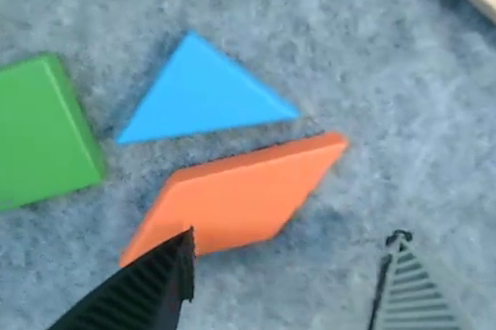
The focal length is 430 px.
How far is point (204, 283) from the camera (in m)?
0.150
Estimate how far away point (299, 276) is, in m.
0.149
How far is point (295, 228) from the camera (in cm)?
14.0
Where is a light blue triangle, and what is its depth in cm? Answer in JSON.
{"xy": [200, 93], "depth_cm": 11.0}
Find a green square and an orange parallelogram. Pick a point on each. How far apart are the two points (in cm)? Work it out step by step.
Green square: at (13, 131), depth ≈ 11.3 cm
Orange parallelogram: at (239, 196), depth ≈ 12.5 cm
Difference across the image ≈ 6.2 cm
Depth difference = 12.5 - 11.3 = 1.2 cm
Distance = √(difference across the image² + depth difference²) = √(6.2² + 1.2²) = 6.3 cm
